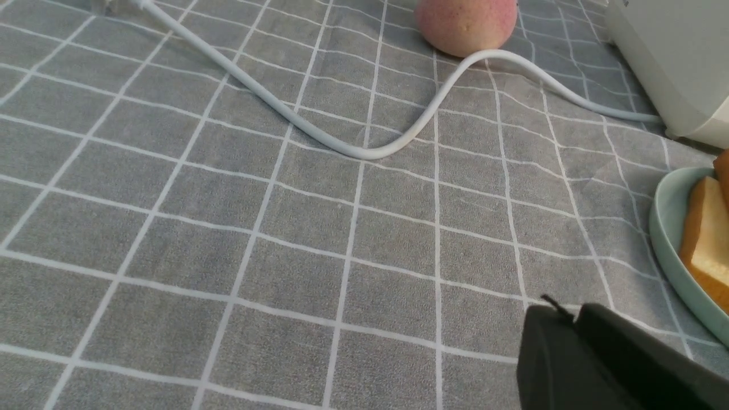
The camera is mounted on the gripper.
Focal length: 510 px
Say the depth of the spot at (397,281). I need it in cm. Somewhere near 25.5 cm.
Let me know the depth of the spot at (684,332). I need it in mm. It's about 278 mm away.
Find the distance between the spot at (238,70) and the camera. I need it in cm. Somewhere near 31.8 cm.
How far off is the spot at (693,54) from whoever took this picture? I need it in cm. Roughly 41.9 cm from the viewpoint.
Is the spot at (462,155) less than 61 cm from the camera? yep
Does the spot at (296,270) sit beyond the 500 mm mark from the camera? nope
